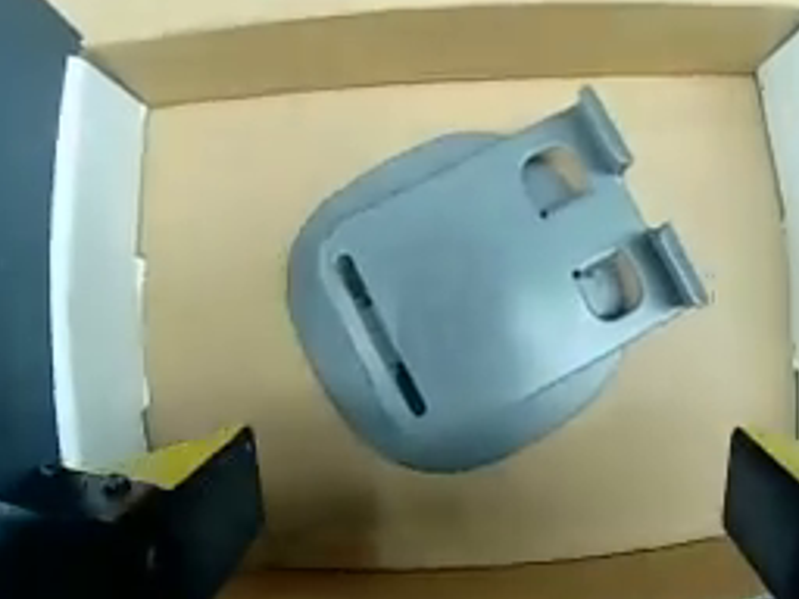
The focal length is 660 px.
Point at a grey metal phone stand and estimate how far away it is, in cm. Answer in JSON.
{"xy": [472, 285], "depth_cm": 17.6}
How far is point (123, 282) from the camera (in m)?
0.179
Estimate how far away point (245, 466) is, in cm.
10.7
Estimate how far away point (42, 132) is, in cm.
18.6
